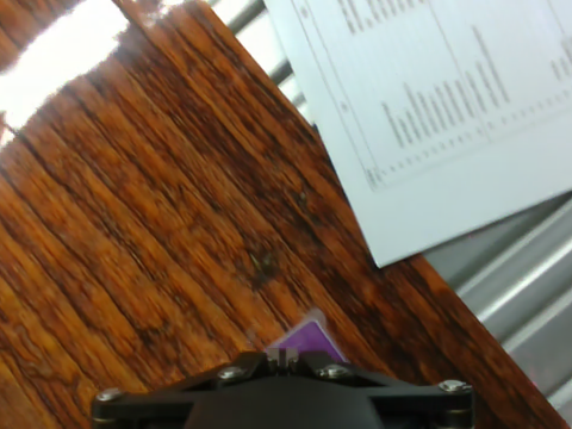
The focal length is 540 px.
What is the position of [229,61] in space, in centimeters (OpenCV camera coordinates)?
(-3.4, -9.3, 32.6)

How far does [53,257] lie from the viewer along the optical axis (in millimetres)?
335

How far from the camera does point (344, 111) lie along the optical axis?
31.7 centimetres

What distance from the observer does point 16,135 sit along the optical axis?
33.9 centimetres

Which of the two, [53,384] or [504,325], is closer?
[504,325]

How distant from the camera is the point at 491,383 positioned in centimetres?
30.6

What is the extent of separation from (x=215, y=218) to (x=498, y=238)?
166 mm

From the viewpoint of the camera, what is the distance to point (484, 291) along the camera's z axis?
30.8 cm

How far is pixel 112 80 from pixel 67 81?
0.029 metres

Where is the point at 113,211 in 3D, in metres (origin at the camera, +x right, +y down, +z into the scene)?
(-0.105, -0.002, 0.332)

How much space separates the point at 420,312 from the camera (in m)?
0.311

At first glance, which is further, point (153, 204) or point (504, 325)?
point (153, 204)

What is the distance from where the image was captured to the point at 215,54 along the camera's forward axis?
1.072 ft

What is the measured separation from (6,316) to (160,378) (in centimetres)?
10.4

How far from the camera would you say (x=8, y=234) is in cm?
33.9

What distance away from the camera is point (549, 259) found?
305 mm

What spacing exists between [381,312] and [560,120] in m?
0.149

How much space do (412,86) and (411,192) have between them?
62 millimetres

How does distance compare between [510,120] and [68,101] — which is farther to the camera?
[68,101]

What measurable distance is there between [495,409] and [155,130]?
25.6cm

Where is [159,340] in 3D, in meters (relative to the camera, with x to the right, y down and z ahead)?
(-0.076, 0.076, 0.327)
